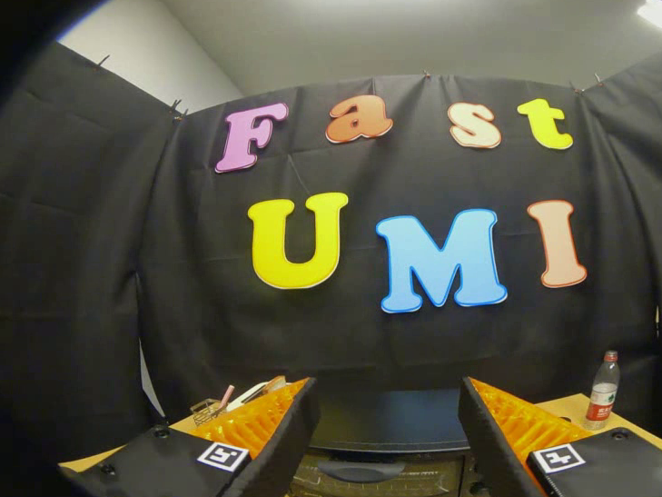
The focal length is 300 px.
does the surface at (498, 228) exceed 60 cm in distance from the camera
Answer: Yes.
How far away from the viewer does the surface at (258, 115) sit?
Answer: Roughly 118.7 cm from the viewpoint.
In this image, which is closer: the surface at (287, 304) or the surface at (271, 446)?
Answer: I'd say the surface at (271, 446).
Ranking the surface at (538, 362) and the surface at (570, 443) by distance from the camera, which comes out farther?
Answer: Looks like the surface at (538, 362).
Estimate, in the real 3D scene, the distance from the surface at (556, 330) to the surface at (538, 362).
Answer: roughly 12.4 cm
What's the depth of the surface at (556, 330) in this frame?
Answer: It's 65.5 cm away.
